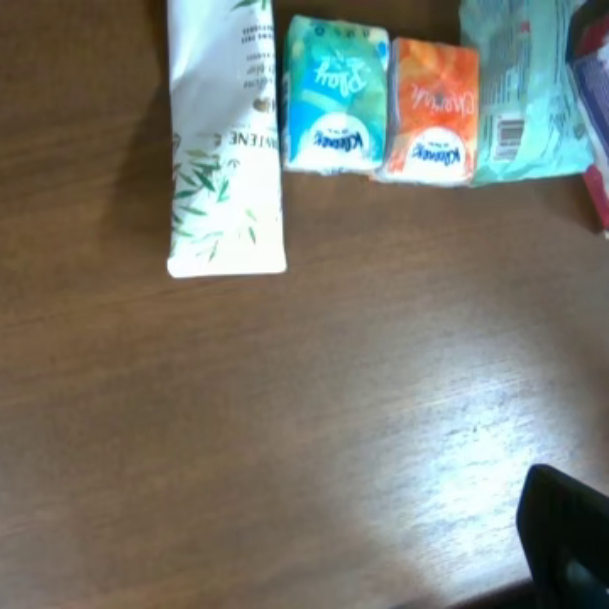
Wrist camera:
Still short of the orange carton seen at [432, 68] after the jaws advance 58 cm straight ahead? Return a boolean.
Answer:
false
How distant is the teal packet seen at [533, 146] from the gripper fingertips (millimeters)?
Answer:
292 mm
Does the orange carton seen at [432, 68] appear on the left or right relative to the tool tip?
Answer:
right
